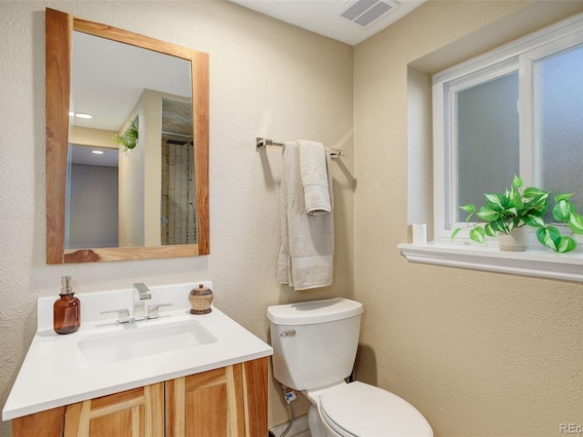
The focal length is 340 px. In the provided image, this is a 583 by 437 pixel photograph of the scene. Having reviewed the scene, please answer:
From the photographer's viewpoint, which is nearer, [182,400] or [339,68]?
[182,400]

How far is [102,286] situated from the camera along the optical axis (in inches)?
49.5

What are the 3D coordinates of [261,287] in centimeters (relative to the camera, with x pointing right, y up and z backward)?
(-14, -33, -160)

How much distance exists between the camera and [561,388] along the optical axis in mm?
1058

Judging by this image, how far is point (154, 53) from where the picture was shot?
4.47 ft

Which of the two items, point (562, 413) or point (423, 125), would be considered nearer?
point (562, 413)

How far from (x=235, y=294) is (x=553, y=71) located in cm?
158

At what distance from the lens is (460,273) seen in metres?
1.36

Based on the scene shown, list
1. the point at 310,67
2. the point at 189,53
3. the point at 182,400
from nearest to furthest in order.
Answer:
the point at 182,400 → the point at 189,53 → the point at 310,67

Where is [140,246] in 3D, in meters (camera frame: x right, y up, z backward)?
(-0.59, -0.11, -1.33)

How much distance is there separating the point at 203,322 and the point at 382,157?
1.15 meters

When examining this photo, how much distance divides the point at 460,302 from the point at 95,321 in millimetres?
1390

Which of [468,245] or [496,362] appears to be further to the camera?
[468,245]

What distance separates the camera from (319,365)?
1.50m

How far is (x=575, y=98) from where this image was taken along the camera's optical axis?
1232 mm

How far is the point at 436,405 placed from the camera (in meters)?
1.44

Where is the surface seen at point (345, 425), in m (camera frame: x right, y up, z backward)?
(0.19, -0.73, -1.19)

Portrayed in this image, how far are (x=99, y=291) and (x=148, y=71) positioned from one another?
0.87 metres

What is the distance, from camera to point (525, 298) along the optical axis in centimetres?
115

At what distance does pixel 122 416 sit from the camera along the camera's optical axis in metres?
0.78

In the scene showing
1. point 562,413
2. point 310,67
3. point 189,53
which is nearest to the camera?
point 562,413

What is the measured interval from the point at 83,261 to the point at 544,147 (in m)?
1.78

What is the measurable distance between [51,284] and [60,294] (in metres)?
0.06
